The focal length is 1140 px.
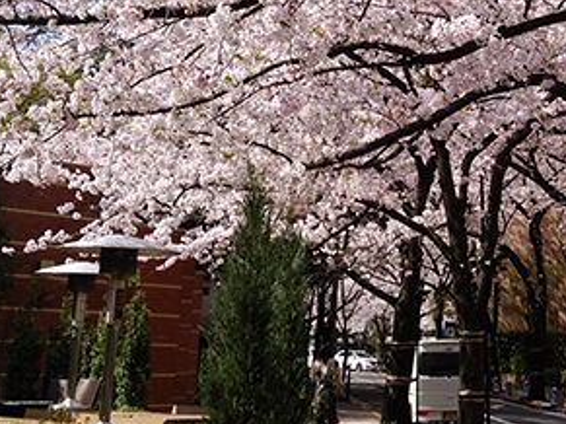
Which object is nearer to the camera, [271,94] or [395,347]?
[271,94]

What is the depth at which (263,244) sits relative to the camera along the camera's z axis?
898 cm

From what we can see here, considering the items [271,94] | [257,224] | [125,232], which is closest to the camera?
[257,224]

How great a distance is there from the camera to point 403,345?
24.5 m

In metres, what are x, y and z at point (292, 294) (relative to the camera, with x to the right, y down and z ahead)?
(0.08, 0.70, 9.77)

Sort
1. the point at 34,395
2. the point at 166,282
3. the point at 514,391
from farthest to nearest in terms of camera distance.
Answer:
the point at 514,391
the point at 166,282
the point at 34,395

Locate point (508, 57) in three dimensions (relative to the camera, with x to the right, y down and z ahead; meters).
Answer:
(2.25, -1.55, 11.40)

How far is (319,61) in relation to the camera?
9.56 meters

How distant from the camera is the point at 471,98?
1032 cm

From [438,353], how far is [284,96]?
2050 centimetres

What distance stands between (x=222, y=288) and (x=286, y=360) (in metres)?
0.78

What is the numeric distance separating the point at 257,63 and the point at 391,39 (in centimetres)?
271

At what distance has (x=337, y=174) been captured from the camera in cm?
1666

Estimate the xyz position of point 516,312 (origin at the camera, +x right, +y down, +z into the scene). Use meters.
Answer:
(10.33, 4.40, 51.53)

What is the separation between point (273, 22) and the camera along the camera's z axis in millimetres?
8985

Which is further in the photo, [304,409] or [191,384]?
[191,384]

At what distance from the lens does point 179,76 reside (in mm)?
10268

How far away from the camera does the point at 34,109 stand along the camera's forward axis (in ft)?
33.4

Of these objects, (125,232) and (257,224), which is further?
(125,232)

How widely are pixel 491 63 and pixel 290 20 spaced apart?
3408mm

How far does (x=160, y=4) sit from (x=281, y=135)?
5701 mm

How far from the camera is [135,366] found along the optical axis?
20935mm

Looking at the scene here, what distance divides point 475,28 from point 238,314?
14.1ft
